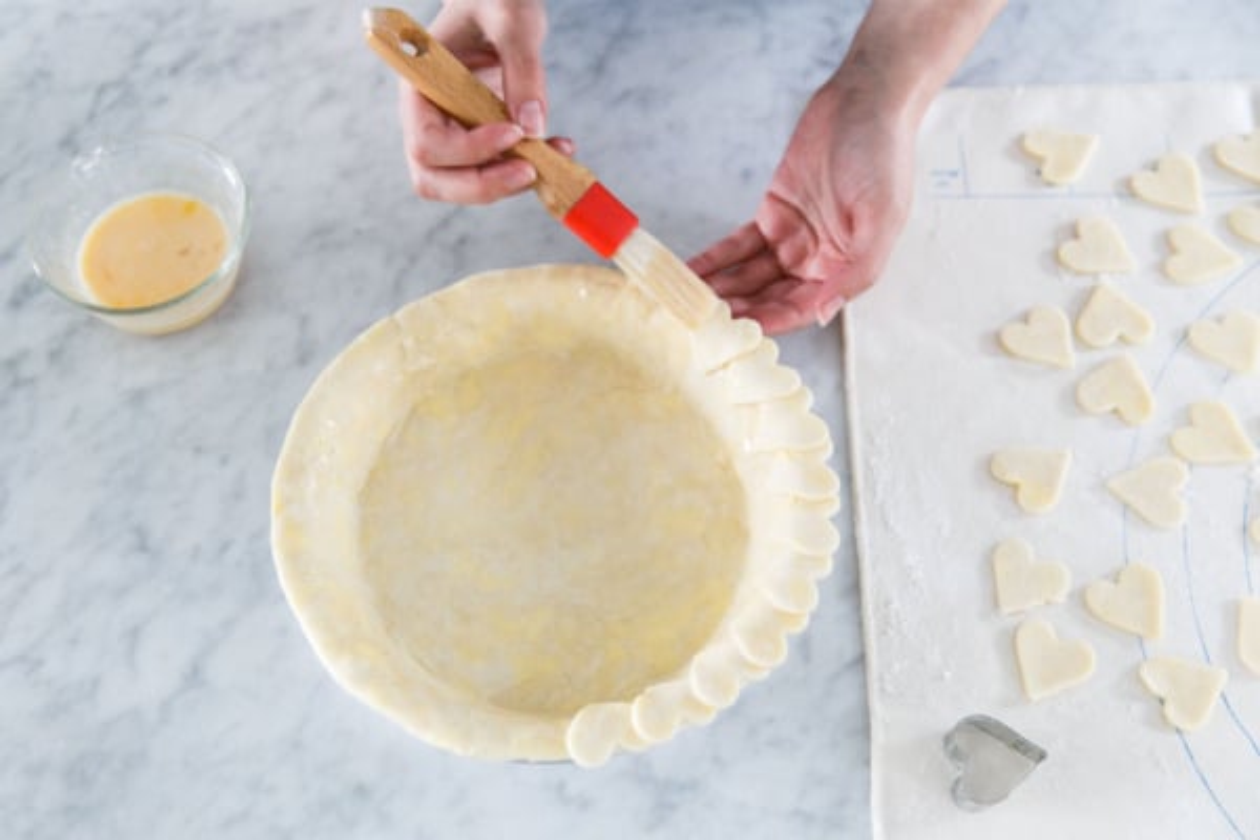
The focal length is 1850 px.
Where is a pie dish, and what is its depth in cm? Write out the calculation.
Location: (553, 513)
Edge pixels: (271, 530), (834, 500)
Size in pixels = √((834 - 271)² + (530 - 500)²) = 564 px
Real size ≈ 24.5 cm
Distance = focal length × real size / size in pixels = 1850 × 24.5 / 564 = 80.4 cm
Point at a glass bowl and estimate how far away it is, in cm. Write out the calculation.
Location: (120, 185)
Edge pixels: (28, 240), (248, 202)
Size in pixels = √((248 - 28)² + (240 - 202)²) = 223 px
Real size ≈ 10.8 cm
Distance = focal length × real size / size in pixels = 1850 × 10.8 / 223 = 89.6 cm
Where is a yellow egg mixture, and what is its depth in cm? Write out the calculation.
Location: (152, 250)
Edge pixels: (80, 274), (221, 223)
Size in pixels = √((221 - 80)² + (274 - 223)²) = 150 px
Real size ≈ 7.1 cm
Distance = focal length × real size / size in pixels = 1850 × 7.1 / 150 = 87.6 cm
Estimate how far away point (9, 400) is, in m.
0.886
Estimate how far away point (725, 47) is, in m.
0.973
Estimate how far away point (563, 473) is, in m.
0.829
